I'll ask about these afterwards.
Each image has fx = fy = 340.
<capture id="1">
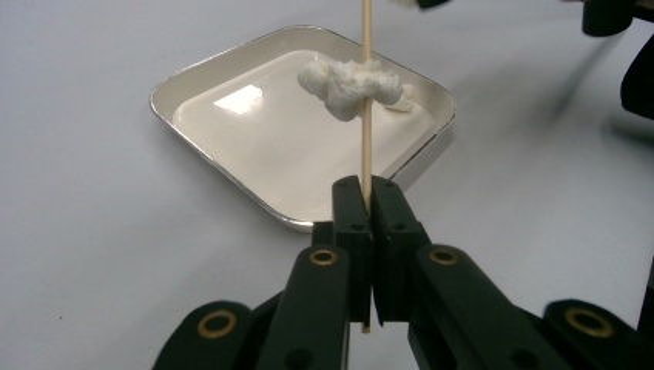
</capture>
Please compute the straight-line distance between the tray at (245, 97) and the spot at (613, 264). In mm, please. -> 232mm
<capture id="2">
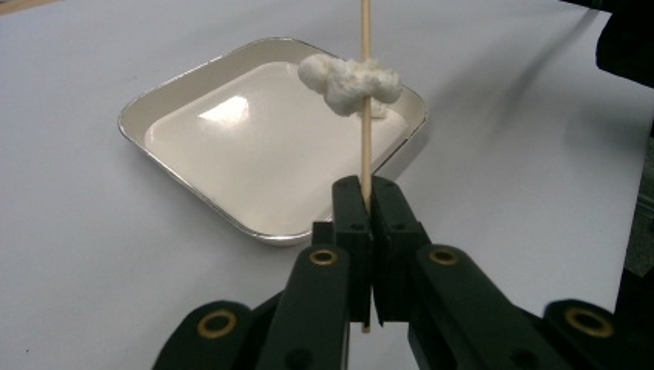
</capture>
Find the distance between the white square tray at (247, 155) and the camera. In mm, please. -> 204mm
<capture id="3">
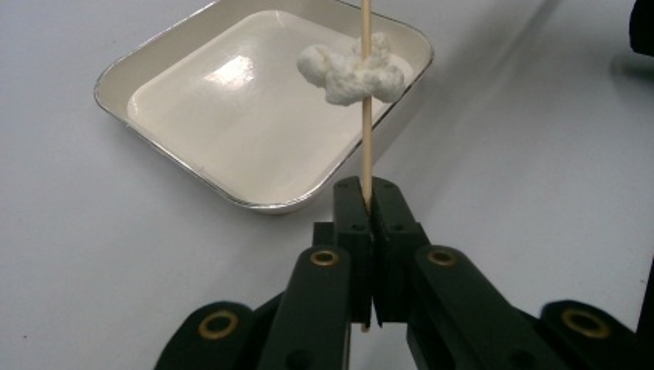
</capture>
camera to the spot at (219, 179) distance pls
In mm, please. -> 165mm
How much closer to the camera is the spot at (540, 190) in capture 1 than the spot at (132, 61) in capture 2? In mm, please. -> 71mm
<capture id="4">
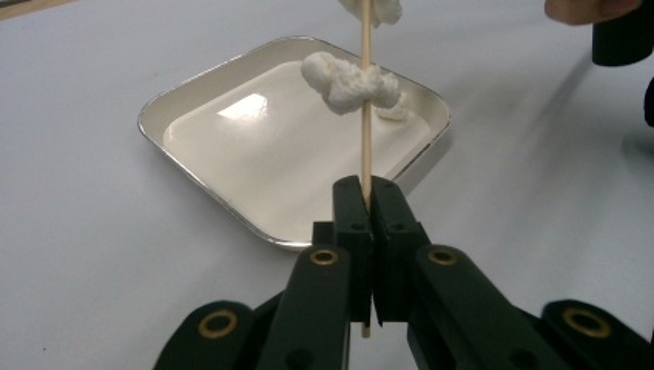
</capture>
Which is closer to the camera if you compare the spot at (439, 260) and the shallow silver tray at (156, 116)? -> the spot at (439, 260)
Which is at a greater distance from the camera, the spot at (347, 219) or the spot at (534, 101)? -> the spot at (534, 101)
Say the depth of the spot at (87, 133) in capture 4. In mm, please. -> 211mm
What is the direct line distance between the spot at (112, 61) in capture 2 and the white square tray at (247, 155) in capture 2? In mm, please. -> 161mm
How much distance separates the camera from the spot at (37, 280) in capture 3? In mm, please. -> 141mm
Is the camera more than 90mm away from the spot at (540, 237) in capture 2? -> yep
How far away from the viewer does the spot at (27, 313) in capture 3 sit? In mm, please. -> 133mm
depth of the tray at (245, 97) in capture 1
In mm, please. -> 229mm
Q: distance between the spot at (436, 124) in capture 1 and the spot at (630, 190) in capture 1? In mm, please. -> 123mm
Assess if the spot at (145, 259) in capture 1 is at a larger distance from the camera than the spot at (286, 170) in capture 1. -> nope
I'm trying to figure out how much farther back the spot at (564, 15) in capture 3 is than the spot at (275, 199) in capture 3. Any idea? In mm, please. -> 77mm
